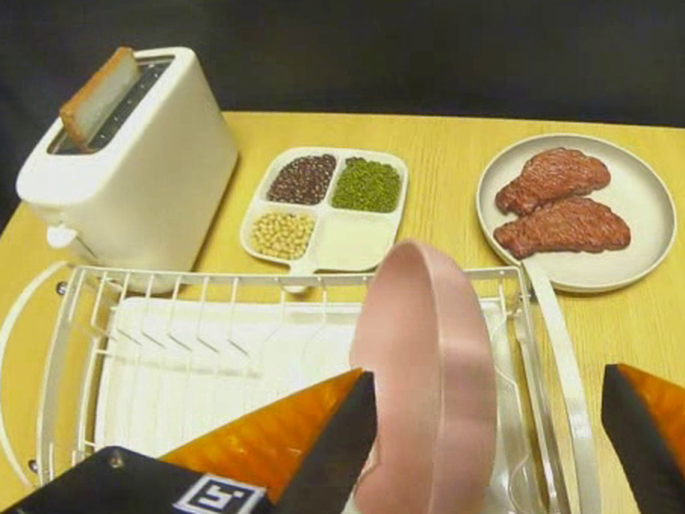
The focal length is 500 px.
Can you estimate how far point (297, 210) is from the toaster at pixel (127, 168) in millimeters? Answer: 178 millimetres
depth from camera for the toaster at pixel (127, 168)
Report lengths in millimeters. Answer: 368 millimetres
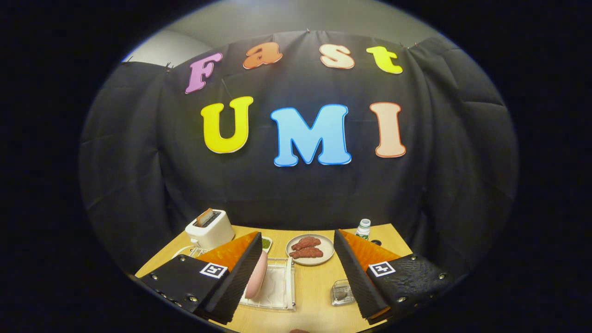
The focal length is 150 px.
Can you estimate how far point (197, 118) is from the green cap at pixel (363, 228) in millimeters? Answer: 941 millimetres
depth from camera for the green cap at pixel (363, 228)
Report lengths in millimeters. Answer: 430 millimetres
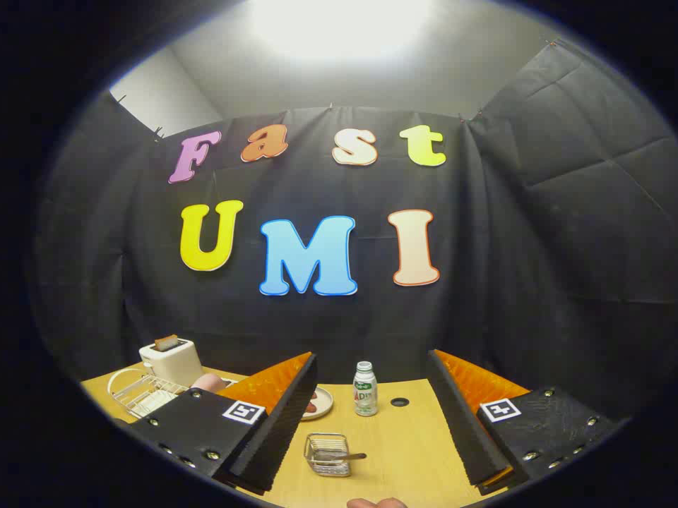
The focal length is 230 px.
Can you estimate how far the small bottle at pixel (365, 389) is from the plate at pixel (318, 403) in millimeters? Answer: 194 millimetres
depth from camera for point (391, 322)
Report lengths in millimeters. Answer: 699 millimetres
